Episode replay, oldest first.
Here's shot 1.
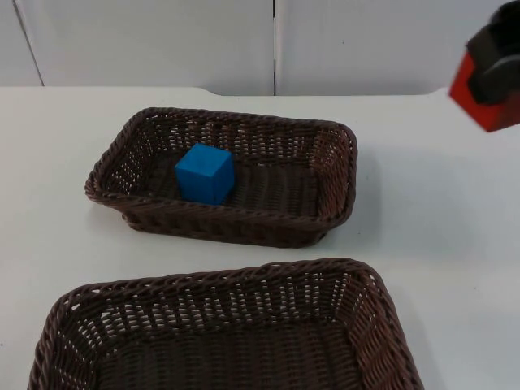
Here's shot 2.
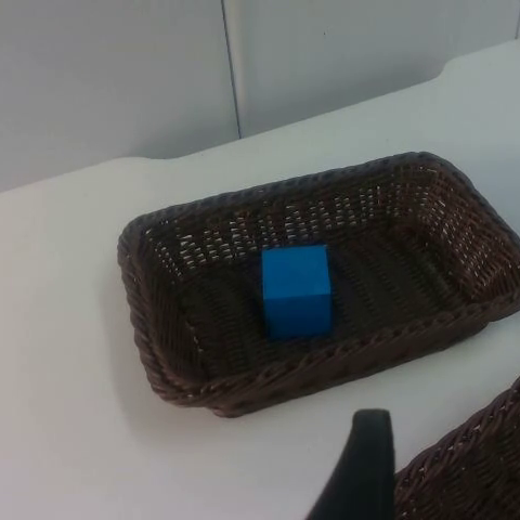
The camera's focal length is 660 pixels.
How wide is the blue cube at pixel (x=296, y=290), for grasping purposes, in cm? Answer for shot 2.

5.1

